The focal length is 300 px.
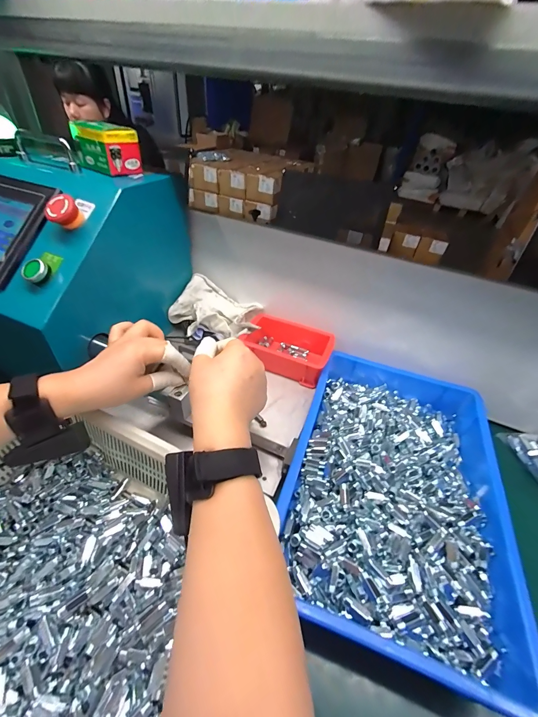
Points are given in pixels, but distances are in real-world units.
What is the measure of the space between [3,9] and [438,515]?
2.607 feet

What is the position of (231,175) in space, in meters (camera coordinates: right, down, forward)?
(-0.247, -1.219, 2.009)

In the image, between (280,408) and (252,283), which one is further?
(252,283)

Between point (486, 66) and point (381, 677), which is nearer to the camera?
point (486, 66)

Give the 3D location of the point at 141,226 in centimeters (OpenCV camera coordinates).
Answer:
(-20.7, -21.4, 49.0)

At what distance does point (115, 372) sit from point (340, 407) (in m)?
0.313

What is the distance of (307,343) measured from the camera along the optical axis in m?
0.549

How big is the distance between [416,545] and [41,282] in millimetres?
523

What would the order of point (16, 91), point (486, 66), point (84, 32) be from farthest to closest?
point (16, 91)
point (84, 32)
point (486, 66)

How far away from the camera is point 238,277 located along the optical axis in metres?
0.564

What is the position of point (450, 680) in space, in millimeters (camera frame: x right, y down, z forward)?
(142, 252, 236)

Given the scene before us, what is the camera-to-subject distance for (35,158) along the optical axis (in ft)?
1.491

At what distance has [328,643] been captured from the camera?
301 millimetres

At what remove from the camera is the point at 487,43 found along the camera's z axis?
22.8 cm

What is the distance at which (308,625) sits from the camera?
311mm

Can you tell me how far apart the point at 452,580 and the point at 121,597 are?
1.051 ft

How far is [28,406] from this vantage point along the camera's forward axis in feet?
0.931

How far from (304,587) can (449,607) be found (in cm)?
13.7

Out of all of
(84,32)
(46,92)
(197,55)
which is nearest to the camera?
(197,55)

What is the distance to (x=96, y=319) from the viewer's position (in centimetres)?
57.9

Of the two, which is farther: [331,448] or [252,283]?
[252,283]

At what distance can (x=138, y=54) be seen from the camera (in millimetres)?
336

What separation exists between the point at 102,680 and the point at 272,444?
0.850ft
